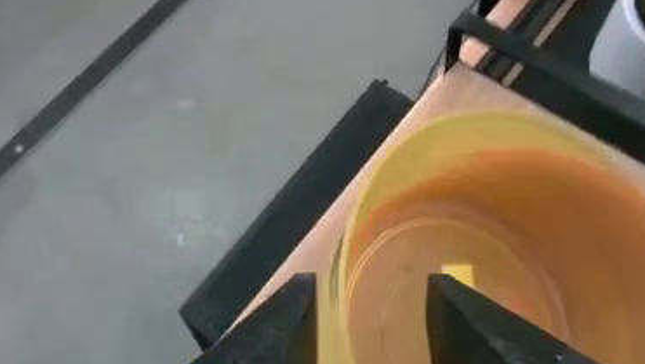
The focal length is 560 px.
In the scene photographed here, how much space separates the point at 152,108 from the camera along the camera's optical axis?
1240mm

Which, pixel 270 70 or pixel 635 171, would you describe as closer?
pixel 635 171

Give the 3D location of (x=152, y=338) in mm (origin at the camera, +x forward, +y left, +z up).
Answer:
(1020, 312, -286)

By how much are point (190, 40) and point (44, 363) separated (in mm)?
751

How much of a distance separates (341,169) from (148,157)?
0.674 metres

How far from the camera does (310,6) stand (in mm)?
1326

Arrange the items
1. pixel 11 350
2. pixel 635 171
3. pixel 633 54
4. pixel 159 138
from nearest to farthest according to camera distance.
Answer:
1. pixel 635 171
2. pixel 633 54
3. pixel 11 350
4. pixel 159 138

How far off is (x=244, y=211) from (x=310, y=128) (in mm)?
224

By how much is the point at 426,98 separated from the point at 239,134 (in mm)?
948

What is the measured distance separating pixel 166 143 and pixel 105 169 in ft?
0.455

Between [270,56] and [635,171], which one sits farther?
[270,56]

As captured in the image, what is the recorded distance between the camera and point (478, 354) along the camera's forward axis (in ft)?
0.254

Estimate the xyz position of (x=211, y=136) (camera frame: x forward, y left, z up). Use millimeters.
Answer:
(1193, 235, 95)

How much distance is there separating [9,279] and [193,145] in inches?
17.79

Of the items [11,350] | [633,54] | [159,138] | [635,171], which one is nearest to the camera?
[635,171]

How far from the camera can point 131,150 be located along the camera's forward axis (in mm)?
1199

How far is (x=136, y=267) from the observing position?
3.560 feet

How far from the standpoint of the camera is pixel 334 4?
1.319 m

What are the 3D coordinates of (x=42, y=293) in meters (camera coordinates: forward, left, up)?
(1.086, 0.546, -0.217)

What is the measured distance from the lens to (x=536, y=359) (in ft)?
0.229

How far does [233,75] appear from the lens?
125.7cm

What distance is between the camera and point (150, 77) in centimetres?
127.8
